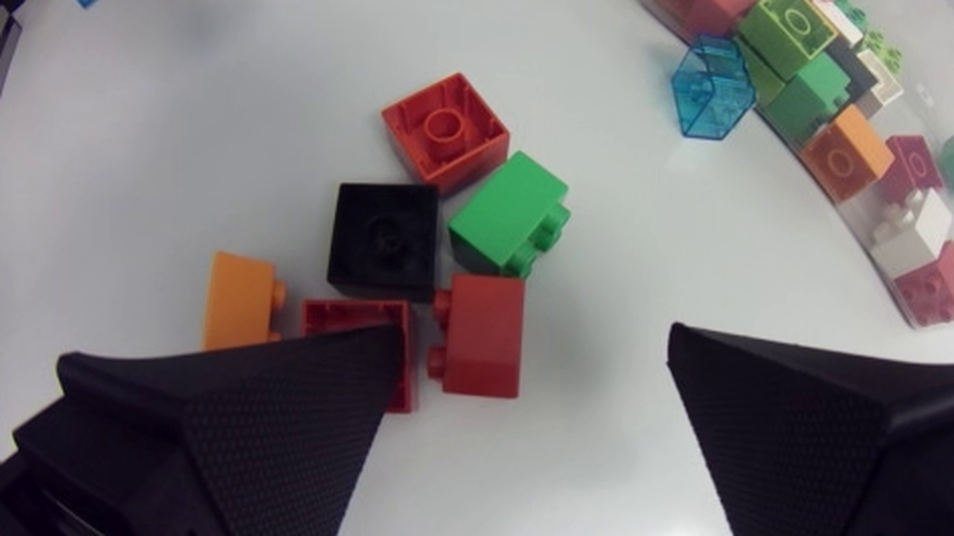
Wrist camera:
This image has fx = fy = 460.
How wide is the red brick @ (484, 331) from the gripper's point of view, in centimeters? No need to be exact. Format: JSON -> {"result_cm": 2}
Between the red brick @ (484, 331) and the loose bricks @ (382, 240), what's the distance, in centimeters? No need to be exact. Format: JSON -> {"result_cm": 4}
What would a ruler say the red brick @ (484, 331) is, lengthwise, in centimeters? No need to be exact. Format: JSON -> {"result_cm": 3}
